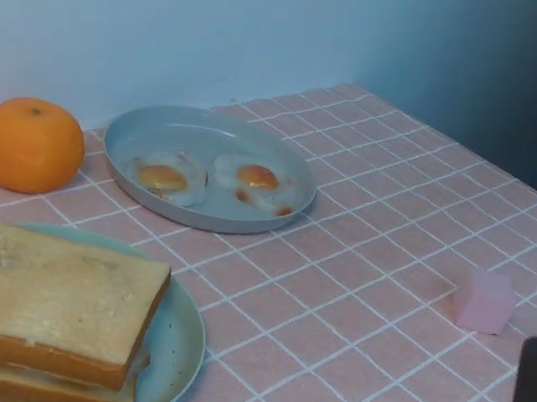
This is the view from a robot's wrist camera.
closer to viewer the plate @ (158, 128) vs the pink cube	pink cube
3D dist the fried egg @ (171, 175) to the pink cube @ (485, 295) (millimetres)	267
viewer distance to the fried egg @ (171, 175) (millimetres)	697
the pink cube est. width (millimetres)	44
